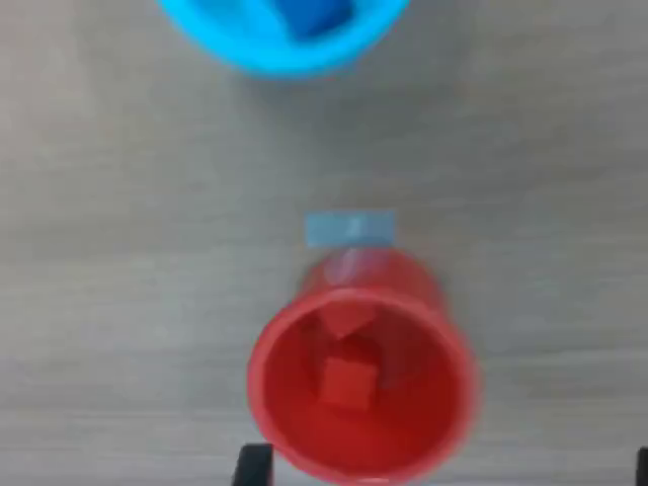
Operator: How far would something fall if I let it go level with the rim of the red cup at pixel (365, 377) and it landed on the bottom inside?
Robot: About 7.3 cm
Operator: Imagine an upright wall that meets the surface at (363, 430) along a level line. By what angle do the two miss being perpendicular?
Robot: About 83°
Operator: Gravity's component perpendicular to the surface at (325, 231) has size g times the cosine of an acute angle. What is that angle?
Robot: About 0°
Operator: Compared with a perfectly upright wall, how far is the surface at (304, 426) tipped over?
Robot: About 5°
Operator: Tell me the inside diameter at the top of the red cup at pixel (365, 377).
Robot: About 8.4 cm
